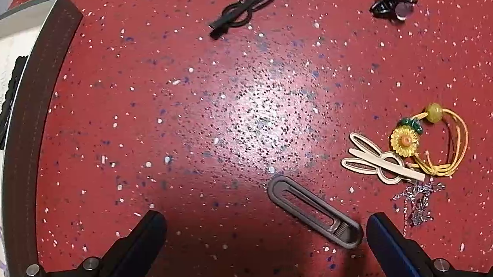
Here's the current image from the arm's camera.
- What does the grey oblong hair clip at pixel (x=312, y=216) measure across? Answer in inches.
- 0.6 in.
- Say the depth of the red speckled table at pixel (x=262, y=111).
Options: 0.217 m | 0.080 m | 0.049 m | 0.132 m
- 0.132 m
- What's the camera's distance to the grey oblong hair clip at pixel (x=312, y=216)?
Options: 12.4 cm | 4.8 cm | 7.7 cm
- 12.4 cm
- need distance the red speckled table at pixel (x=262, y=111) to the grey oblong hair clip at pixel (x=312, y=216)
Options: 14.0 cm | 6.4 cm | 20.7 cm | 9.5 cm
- 6.4 cm
